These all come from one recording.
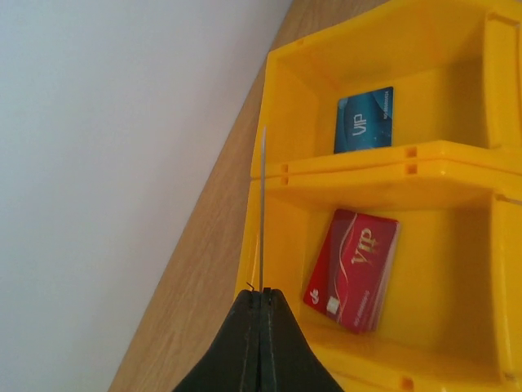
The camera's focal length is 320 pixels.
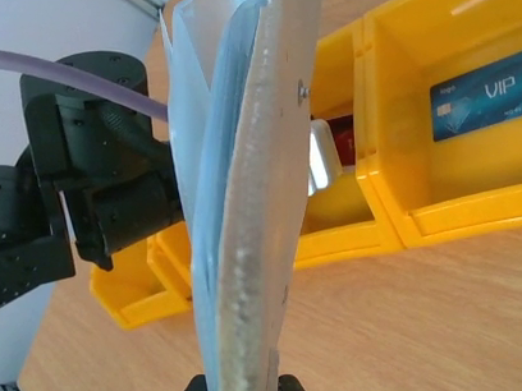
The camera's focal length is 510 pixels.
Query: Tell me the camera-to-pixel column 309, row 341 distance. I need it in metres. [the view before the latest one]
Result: roughly 0.196 metres
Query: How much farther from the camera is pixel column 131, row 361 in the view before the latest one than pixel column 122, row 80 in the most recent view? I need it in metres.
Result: 0.147 metres
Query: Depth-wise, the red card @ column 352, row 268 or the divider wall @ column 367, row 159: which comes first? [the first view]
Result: the divider wall
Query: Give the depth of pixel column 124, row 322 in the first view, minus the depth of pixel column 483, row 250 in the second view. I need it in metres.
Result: 0.067 metres
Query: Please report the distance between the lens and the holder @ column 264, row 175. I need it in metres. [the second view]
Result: roughly 0.079 metres
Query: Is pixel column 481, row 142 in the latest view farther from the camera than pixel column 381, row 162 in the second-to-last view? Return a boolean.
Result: true
